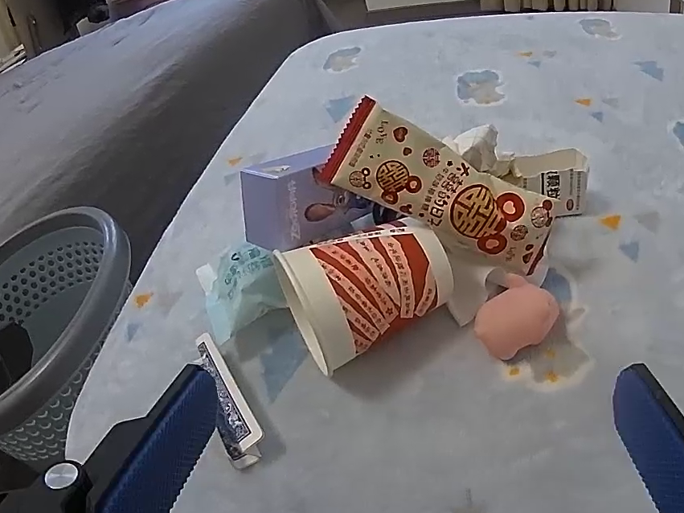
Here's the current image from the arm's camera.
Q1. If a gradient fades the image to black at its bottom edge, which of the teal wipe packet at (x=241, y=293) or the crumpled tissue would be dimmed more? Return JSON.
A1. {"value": "the teal wipe packet"}

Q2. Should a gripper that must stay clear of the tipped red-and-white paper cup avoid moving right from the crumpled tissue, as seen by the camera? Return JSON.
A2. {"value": "no"}

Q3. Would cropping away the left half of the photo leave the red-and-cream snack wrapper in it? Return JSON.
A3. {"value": "yes"}

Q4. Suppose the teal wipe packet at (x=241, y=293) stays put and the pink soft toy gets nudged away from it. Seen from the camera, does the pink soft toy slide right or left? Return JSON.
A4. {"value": "right"}

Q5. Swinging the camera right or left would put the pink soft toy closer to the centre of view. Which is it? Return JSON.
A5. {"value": "right"}

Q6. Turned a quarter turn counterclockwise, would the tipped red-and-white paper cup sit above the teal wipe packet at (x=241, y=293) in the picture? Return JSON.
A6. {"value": "yes"}

